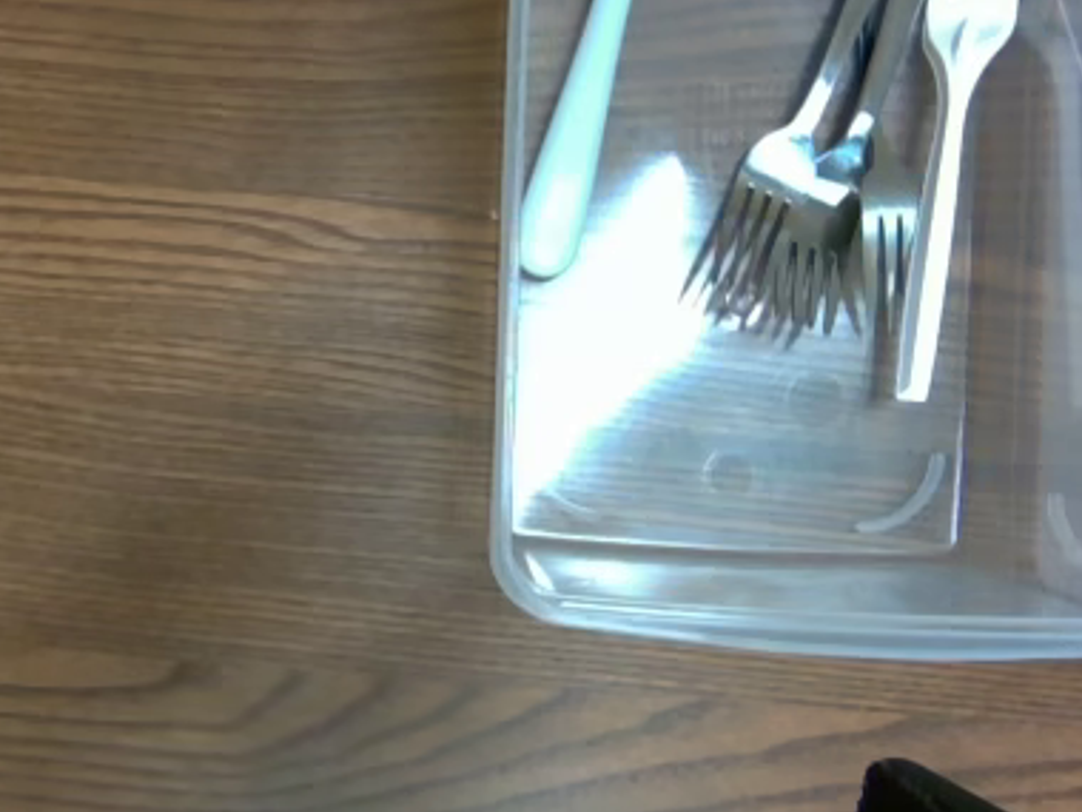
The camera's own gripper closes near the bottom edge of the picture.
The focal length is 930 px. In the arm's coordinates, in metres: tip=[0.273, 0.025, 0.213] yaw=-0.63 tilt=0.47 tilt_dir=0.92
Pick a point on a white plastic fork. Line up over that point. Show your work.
White plastic fork: pixel (969, 18)
Going straight down, the gripper lands at: (396, 573)
Error right in the picture ≈ 0.188 m
Error up in the picture ≈ 0.188 m
Picture right, in the arm's axes = (cos(yaw), sin(yaw)) = (cos(-0.63), sin(-0.63)) = (0.808, -0.589)
Picture up, in the arm's axes = (-sin(yaw), cos(yaw)) = (0.589, 0.808)
Move = error right × picture right + error up × picture up = 0.188 × (0.808, -0.589) + 0.188 × (0.589, 0.808) = (0.263, 0.041) m
Goal = tip + move = (0.273, 0.025) + (0.263, 0.041) = (0.536, 0.066) m
Distance to move = √(0.263² + 0.041²) = 0.266 m
Lined up already (within 0.02 m)? 0.266 ≥ 0.02, so no
